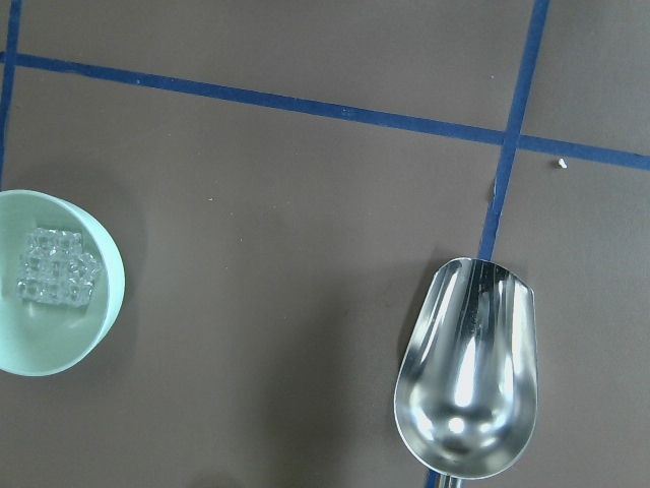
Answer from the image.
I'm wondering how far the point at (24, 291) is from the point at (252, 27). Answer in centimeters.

It's about 27.8 centimeters.

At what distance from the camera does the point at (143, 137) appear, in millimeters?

That's 372 millimeters.

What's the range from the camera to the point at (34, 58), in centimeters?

Roughly 37.7 centimeters from the viewpoint.

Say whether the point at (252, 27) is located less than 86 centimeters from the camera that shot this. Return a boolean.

true

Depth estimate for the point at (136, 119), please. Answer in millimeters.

I'd estimate 372 millimeters.

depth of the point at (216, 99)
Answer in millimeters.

The point at (216, 99) sits about 363 millimeters away.

